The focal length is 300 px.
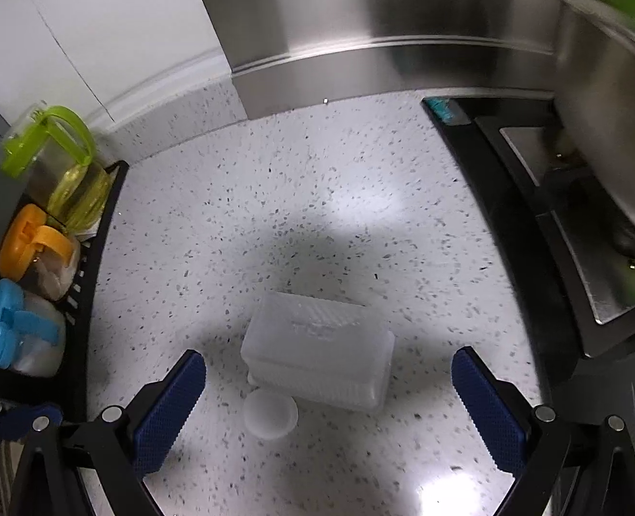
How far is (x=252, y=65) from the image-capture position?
0.799 feet

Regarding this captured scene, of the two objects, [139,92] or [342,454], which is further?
[139,92]

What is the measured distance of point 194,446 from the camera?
0.158 meters

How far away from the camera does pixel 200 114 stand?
0.277 meters

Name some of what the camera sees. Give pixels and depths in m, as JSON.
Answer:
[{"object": "small round white cap", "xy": [271, 412], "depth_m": 0.153}, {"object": "translucent rectangular plastic box", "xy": [319, 350], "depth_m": 0.133}, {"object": "speckled white stone table", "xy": [327, 188], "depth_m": 0.231}]

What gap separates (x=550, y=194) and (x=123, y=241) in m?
0.390

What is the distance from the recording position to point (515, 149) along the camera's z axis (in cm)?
20.4

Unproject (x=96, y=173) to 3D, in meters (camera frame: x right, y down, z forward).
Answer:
(-0.253, -0.099, 0.259)

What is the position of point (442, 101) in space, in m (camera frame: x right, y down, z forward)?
(0.124, -0.159, 0.251)

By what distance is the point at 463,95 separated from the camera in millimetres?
260

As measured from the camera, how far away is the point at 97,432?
55 millimetres

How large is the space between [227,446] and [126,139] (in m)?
0.335

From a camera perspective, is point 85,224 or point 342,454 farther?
point 85,224

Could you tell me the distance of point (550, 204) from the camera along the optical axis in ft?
0.574

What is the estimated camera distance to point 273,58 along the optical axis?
24.1cm

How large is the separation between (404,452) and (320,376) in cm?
7.5

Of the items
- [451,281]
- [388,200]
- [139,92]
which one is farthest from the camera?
[139,92]

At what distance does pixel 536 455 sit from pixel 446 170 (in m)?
0.219
